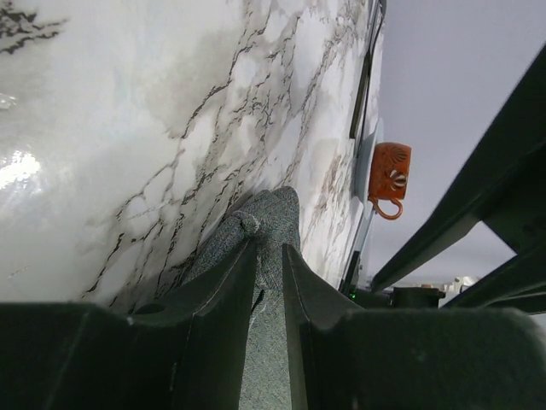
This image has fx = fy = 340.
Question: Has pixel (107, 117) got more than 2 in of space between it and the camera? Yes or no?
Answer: Yes

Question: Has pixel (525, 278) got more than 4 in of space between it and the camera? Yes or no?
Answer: Yes

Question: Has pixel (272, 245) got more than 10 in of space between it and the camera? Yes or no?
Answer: No

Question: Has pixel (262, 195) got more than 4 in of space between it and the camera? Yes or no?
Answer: Yes

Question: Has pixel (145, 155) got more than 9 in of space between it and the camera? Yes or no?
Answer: No

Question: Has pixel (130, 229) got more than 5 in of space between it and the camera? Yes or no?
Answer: No

